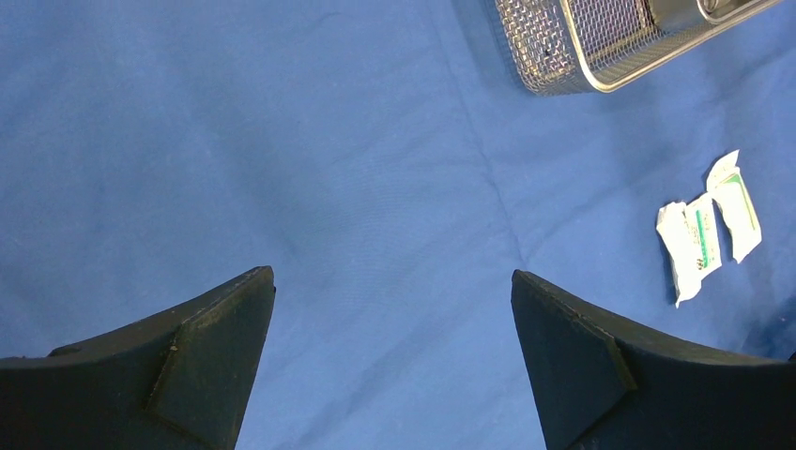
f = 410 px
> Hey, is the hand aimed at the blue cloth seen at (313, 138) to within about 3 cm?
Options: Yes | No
No
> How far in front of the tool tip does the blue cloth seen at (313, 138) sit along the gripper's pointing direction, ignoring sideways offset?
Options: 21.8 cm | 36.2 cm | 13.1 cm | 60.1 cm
13.1 cm
